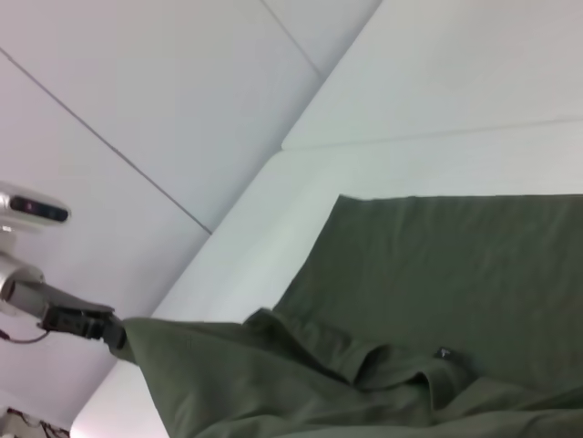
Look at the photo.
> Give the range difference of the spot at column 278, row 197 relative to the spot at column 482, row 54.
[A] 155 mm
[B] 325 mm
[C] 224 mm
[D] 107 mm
[A] 155 mm
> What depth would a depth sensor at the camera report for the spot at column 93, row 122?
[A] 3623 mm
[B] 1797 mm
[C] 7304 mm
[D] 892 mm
[D] 892 mm
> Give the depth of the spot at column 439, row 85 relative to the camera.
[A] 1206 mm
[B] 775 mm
[B] 775 mm
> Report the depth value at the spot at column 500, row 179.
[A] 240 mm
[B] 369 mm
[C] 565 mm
[C] 565 mm
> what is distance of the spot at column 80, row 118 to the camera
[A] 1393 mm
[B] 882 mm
[B] 882 mm
